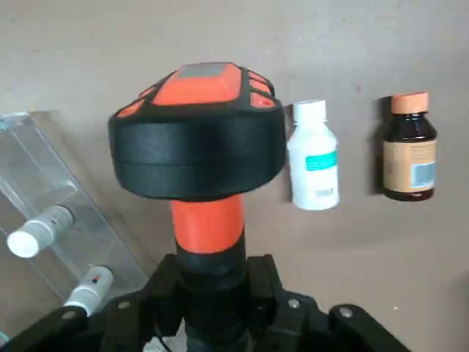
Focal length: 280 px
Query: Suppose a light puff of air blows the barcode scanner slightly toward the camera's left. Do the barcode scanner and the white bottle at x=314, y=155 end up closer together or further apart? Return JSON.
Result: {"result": "further apart"}
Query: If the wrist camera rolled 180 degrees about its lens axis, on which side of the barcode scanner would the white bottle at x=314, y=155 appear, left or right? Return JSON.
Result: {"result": "left"}
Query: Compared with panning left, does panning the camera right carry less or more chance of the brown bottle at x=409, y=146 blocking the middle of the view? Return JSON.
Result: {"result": "more"}
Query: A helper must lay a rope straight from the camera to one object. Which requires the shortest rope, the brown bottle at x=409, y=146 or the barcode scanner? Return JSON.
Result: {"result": "the barcode scanner"}
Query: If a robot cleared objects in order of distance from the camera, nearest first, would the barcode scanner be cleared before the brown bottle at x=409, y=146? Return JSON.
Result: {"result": "yes"}
